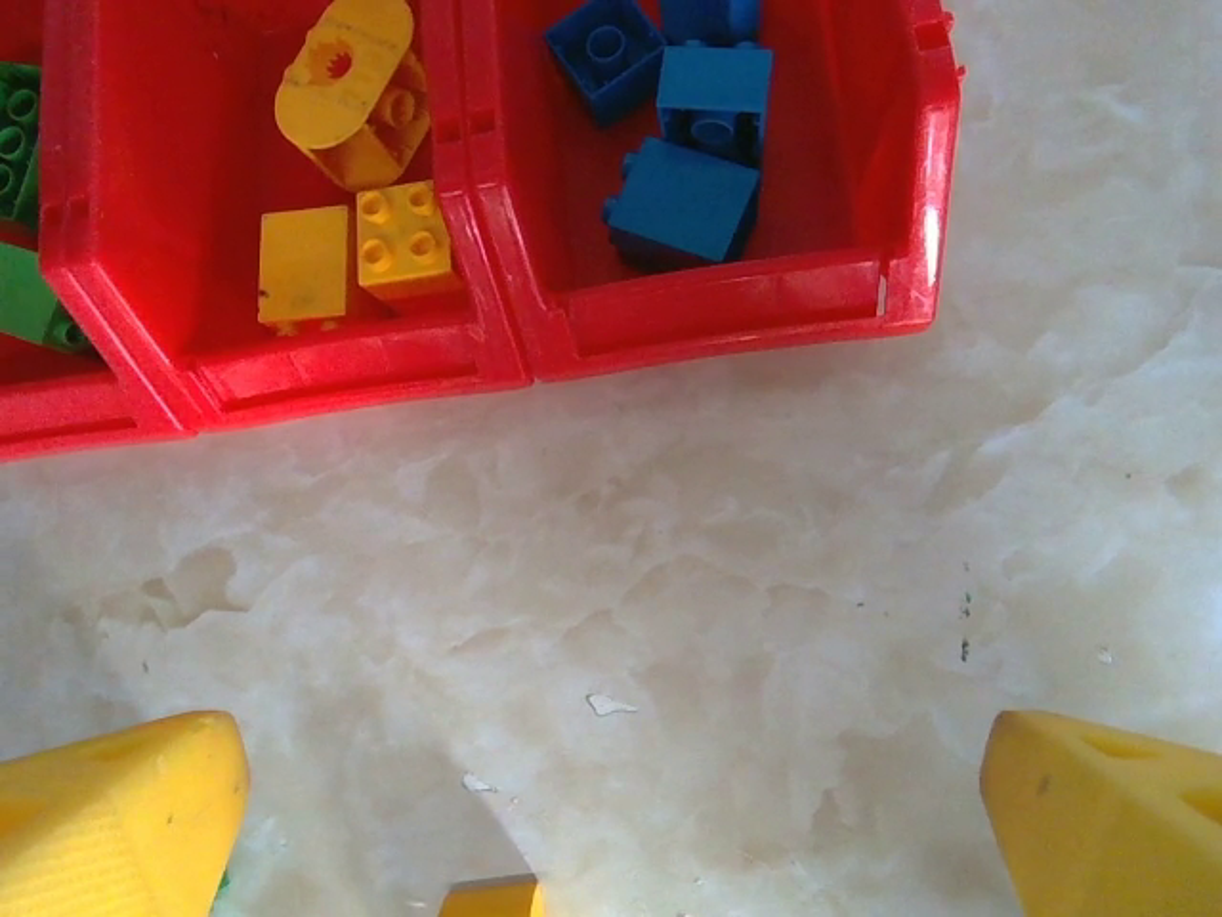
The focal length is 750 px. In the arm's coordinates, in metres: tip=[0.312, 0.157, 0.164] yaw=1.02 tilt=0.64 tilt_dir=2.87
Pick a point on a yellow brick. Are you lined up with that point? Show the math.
Yellow brick: pixel (405, 258)
Where the gripper would land if it went straight down: (709, 648)
Error right in the image ≈ -0.089 m
Error up in the image ≈ 0.122 m
Image right, in the arm's axes = (cos(yaw), sin(yaw)) = (cos(1.02), sin(1.02)) = (0.523, 0.852)
Image up, in the arm's axes = (-sin(yaw), cos(yaw)) = (-0.852, 0.523)
Move = error right * image right + error up * image up = -0.089 * (0.523, 0.852) + 0.122 * (-0.852, 0.523) = (-0.150, -0.012) m
New position = tip + move = (0.312, 0.157) + (-0.150, -0.012) = (0.162, 0.145) m
Distance to move = sqrt((-0.150)^2 + (-0.012)^2) = 0.150 m
Lined up (within 0.02 m)? 0.150 >= 0.02, so no
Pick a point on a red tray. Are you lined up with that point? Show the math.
Red tray: pixel (167, 157)
Where the gripper would land if it went straight down: (709, 648)
Error right in the image ≈ -0.168 m
Error up in the image ≈ 0.159 m
Image right, in the arm's axes = (cos(yaw), sin(yaw)) = (cos(1.02), sin(1.02)) = (0.523, 0.852)
Image up, in the arm's axes = (-sin(yaw), cos(yaw)) = (-0.852, 0.523)
Move = error right * image right + error up * image up = -0.168 * (0.523, 0.852) + 0.159 * (-0.852, 0.523) = (-0.223, -0.060) m
New position = tip + move = (0.312, 0.157) + (-0.223, -0.060) = (0.089, 0.097) m
Distance to move = sqrt((-0.223)^2 + (-0.060)^2) = 0.231 m
Lined up (within 0.02 m)? 0.231 >= 0.02, so no
